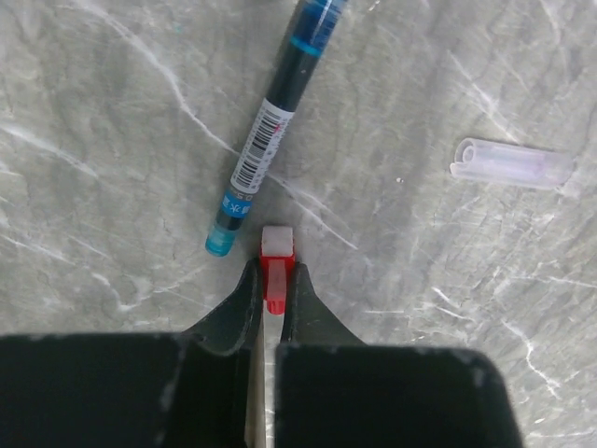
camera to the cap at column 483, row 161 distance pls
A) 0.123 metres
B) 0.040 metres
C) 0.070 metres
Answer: A
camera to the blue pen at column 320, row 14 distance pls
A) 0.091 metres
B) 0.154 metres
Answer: A
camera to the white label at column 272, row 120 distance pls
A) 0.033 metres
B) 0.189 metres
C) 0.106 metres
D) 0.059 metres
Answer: C
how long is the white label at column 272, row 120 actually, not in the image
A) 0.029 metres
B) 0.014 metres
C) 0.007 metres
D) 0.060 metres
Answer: A
